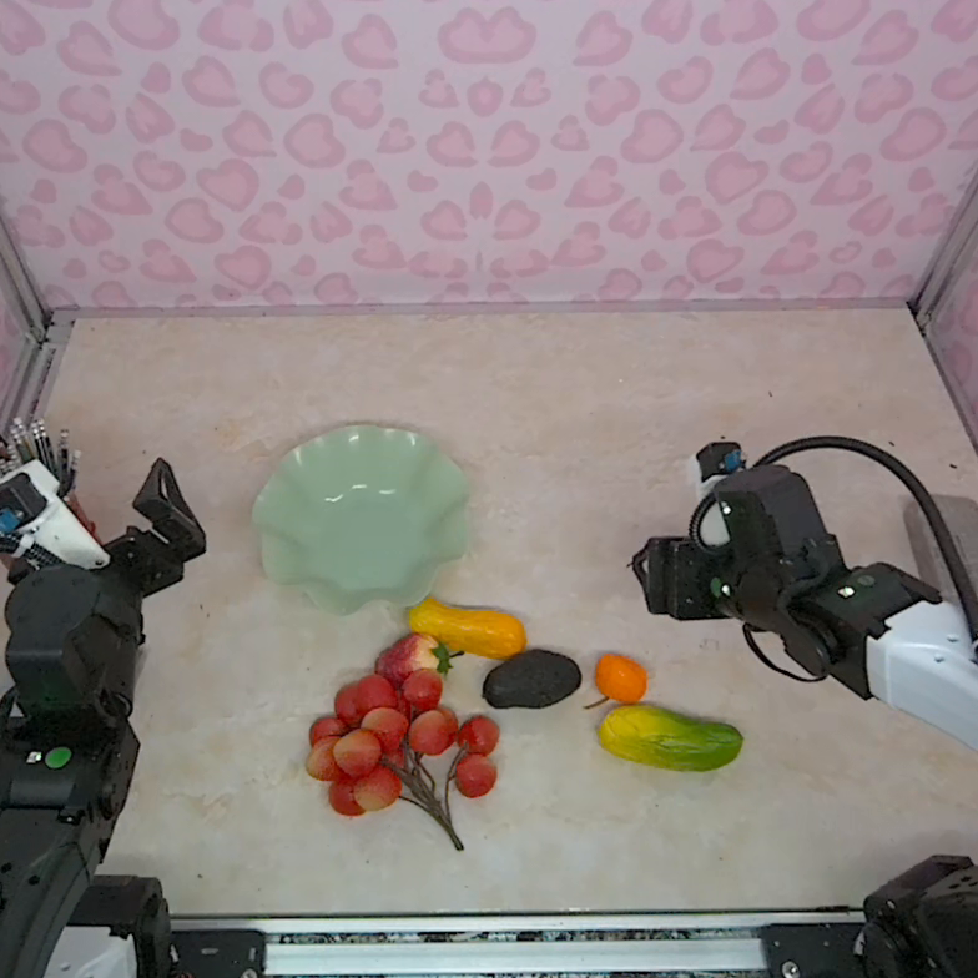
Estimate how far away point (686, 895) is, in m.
0.795
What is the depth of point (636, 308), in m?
1.260
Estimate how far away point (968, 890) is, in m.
0.624
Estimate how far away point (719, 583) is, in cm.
75.1
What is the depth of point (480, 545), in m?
1.016
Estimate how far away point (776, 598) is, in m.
0.677
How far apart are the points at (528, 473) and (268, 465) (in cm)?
29.9
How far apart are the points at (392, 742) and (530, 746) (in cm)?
14.3
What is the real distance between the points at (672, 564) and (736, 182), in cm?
55.4
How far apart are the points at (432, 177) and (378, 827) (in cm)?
70.7
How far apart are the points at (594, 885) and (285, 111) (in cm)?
83.4
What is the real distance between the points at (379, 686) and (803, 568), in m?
0.390
